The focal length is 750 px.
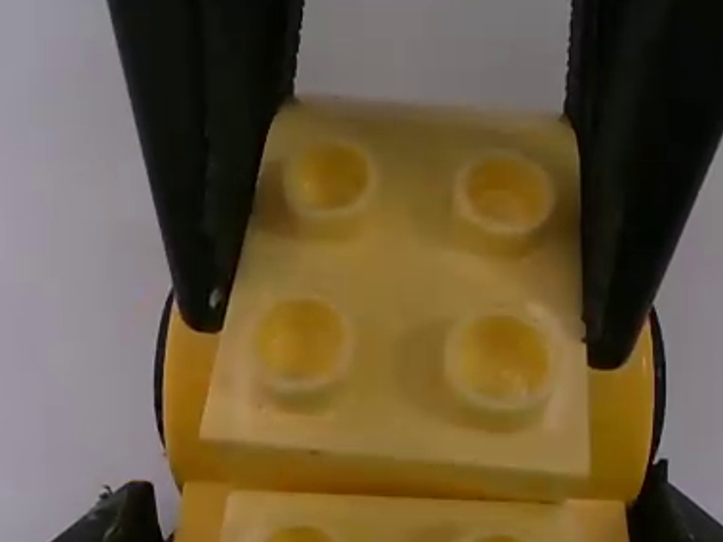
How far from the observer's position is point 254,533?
6.5cm

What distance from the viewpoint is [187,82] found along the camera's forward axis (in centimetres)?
6.1

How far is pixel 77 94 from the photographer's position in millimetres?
156

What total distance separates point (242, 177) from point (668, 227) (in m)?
0.039

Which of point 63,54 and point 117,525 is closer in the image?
point 117,525

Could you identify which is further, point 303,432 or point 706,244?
point 706,244

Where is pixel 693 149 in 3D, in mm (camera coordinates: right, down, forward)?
(27, -10, 60)

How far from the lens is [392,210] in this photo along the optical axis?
0.075m

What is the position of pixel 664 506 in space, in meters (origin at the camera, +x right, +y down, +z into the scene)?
(0.034, 0.027, 0.083)

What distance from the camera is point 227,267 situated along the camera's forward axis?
2.90 inches

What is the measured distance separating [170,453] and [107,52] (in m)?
0.109

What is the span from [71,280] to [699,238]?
10.9 centimetres

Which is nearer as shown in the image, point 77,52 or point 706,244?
point 706,244

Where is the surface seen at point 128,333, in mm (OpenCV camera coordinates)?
(-39, 10, 124)

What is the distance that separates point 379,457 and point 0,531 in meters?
0.071

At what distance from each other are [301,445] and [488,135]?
3.7 cm

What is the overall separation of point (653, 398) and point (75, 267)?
0.322 ft

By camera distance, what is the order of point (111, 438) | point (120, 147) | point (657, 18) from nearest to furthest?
1. point (657, 18)
2. point (111, 438)
3. point (120, 147)

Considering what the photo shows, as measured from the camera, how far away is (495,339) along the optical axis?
0.068 m

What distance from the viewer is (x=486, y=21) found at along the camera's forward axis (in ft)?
0.522

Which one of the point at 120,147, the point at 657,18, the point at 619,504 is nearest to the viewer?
the point at 657,18

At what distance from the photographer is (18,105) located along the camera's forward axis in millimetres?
155

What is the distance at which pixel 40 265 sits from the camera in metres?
0.133
